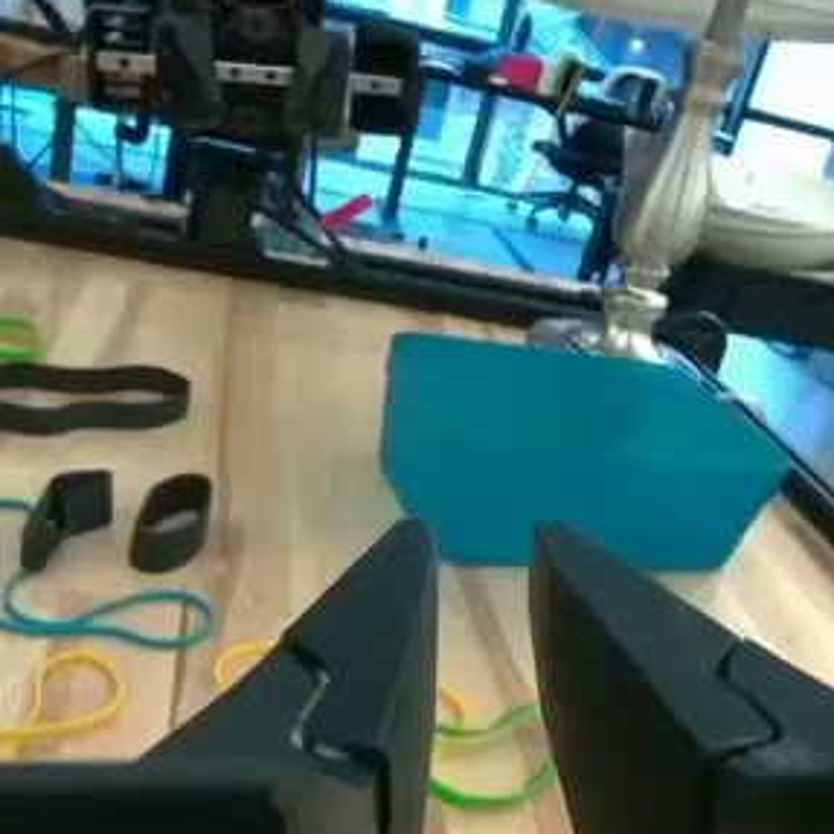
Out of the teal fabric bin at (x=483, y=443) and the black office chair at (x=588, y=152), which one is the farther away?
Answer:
black office chair
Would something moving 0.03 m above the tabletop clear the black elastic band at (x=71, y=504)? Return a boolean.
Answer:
True
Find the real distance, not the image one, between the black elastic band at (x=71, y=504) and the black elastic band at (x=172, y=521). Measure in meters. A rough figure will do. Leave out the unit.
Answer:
0.04
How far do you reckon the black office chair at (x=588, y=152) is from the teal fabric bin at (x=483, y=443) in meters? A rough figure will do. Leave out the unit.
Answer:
4.70
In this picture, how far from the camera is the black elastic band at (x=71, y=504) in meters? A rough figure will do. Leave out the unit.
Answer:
0.38
